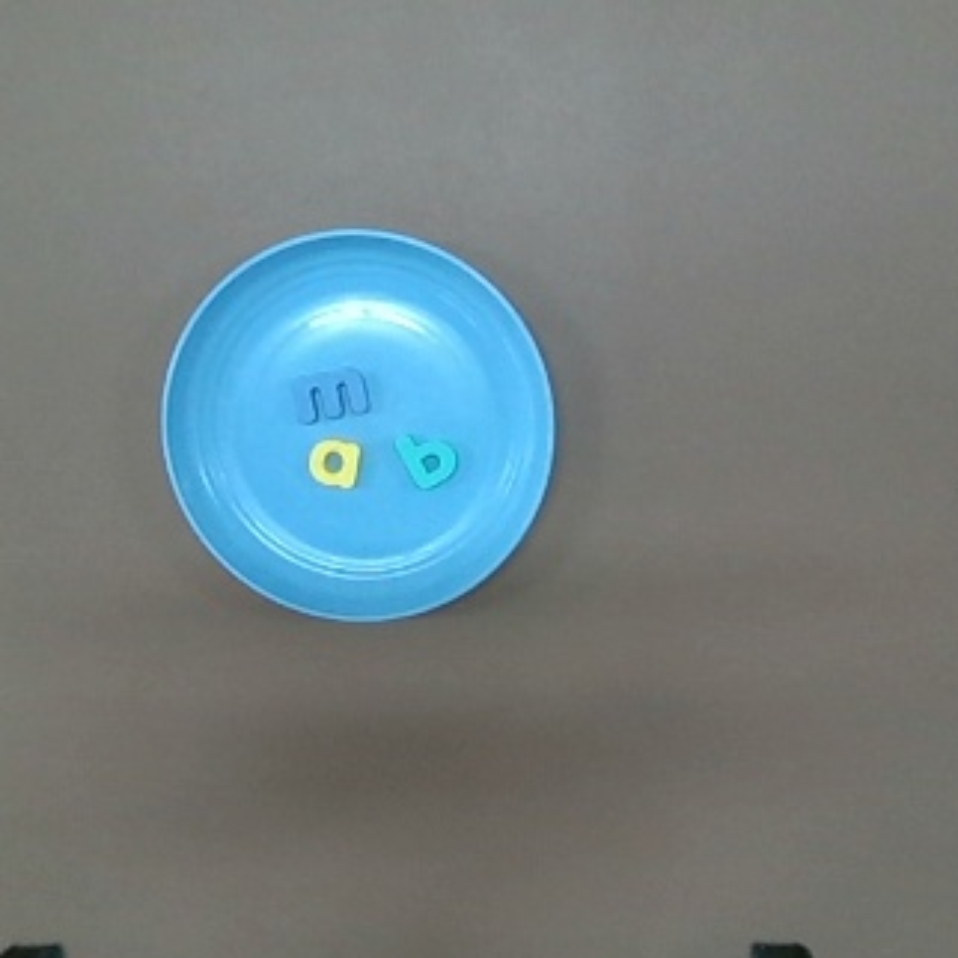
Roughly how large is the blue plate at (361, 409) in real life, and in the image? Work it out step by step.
Physical size ≈ 19.9 cm
Opposite edges: (219, 286), (499, 566)
Size in the image = √((499 − 219)² + (566 − 286)²) = 396 px
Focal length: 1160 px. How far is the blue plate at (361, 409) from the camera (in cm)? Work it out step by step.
Depth = focal length × physical size / size in the image = 1160 × 19.9 / 396 = 58.3 cm
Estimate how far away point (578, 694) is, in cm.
63.3
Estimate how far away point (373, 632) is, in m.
0.625
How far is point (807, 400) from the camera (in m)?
0.604
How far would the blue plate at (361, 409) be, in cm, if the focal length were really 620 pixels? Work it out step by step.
Depth = focal length × physical size / size in the image = 620 × 19.9 / 396 = 31.2 cm
